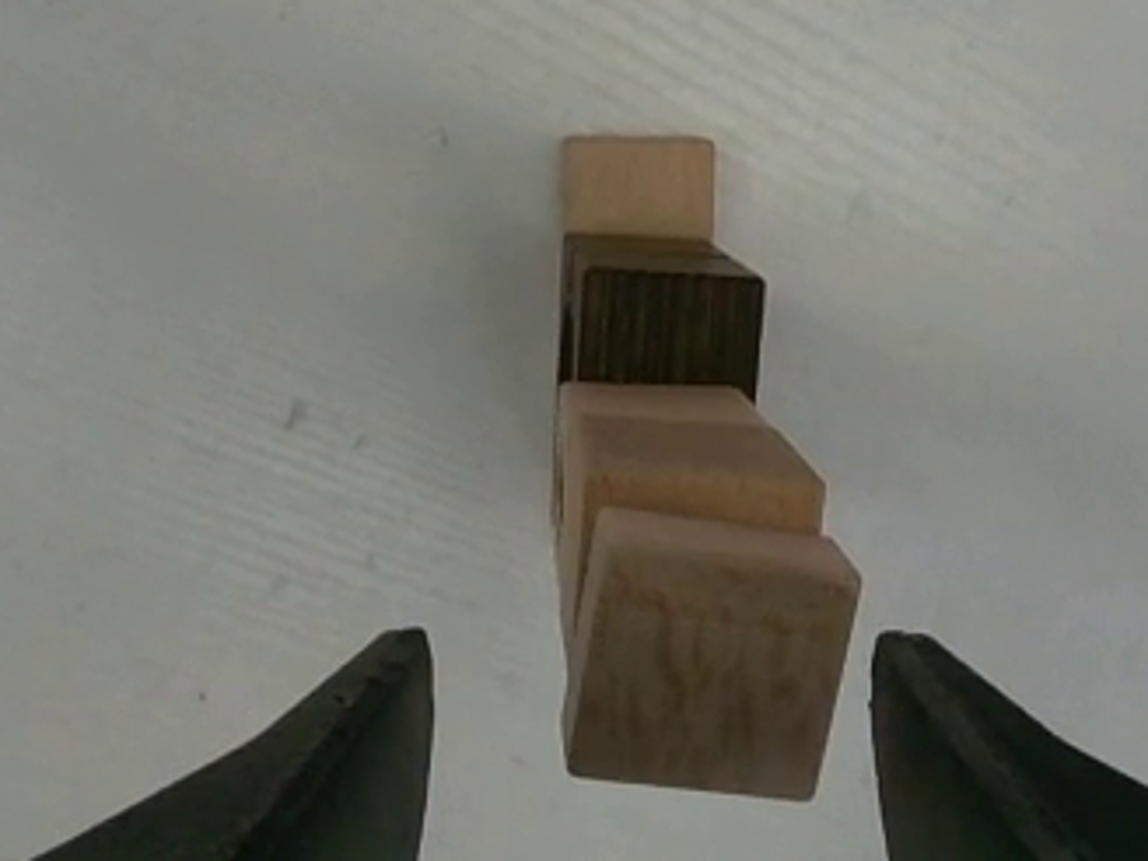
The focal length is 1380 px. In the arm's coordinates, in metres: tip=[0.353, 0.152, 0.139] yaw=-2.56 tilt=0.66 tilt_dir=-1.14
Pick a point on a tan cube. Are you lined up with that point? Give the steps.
Tan cube: pixel (712, 624)
Going straight down, the gripper lands at: (658, 615)
Offset right in the picture: about 0.006 m
Offset up in the picture: about -0.002 m
Picture right, in the arm's axes = (cos(yaw), sin(yaw)) = (cos(-2.56), sin(-2.56)) = (-0.836, -0.549)
Picture up, in the arm's axes = (-sin(yaw), cos(yaw)) = (0.549, -0.836)
Move = offset right * picture right + offset up * picture up = 0.006 * (-0.836, -0.549) + (-0.002) * (0.549, -0.836) = (-0.006, -0.002) m
Goal = tip + move = (0.353, 0.152) + (-0.006, -0.002) = (0.347, 0.150) m
Distance to move = sqrt((-0.006)^2 + (-0.002)^2) = 0.006 m
Lined up (within 0.02 m)? 0.006 < 0.02, so yes
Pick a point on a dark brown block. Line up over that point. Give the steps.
Dark brown block: pixel (659, 309)
Going straight down, the gripper lands at: (658, 615)
Offset right in the picture: about 0.008 m
Offset up in the picture: about 0.025 m
Picture right, in the arm's axes = (cos(yaw), sin(yaw)) = (cos(-2.56), sin(-2.56)) = (-0.836, -0.549)
Picture up, in the arm's axes = (-sin(yaw), cos(yaw)) = (0.549, -0.836)
Move = offset right * picture right + offset up * picture up = 0.008 * (-0.836, -0.549) + 0.025 * (0.549, -0.836) = (0.007, -0.025) m
Goal = tip + move = (0.353, 0.152) + (0.007, -0.025) = (0.360, 0.127) m
Distance to move = sqrt(0.007^2 + (-0.025)^2) = 0.026 m
Lined up before moving (within 0.02 m)? 0.026 >= 0.02, so no
